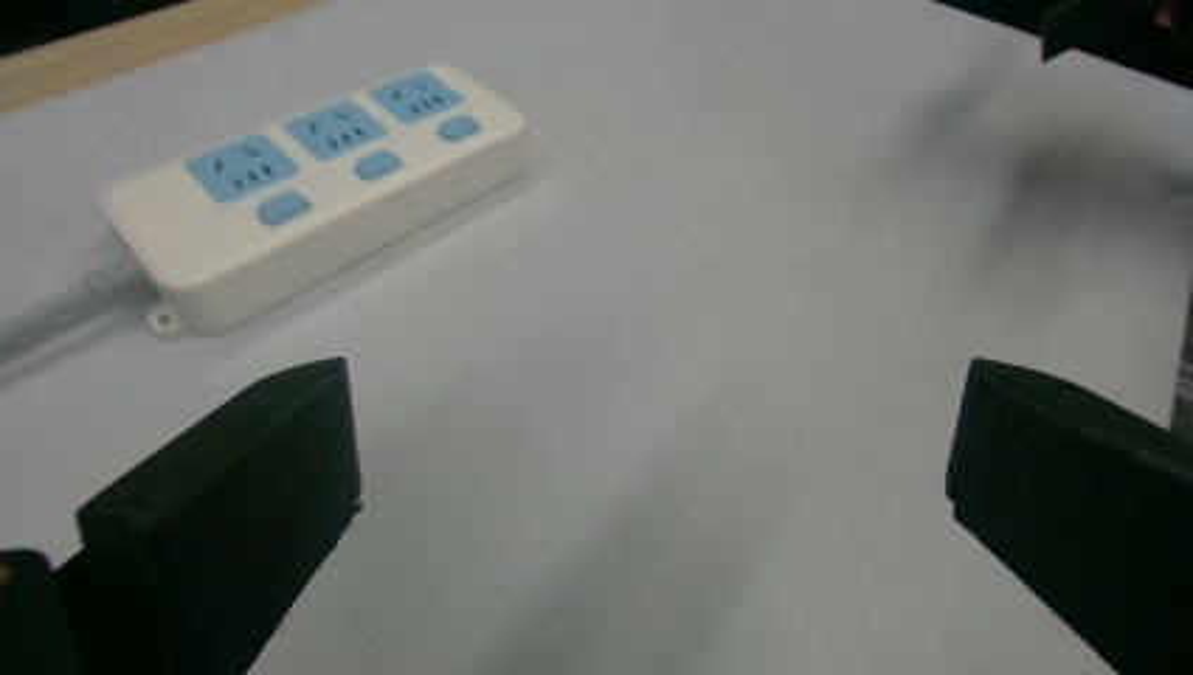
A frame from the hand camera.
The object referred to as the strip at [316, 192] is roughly 16 centimeters long.
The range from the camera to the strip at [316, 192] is 24 centimeters.
